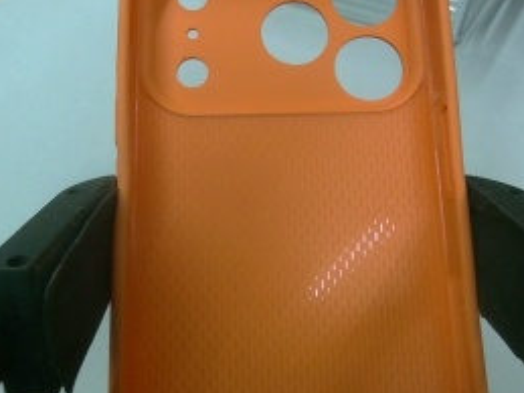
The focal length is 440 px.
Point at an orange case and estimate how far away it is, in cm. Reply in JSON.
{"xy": [296, 304], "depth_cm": 8.8}
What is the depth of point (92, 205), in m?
0.081
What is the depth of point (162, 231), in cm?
9.0
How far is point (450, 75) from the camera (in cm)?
8.9
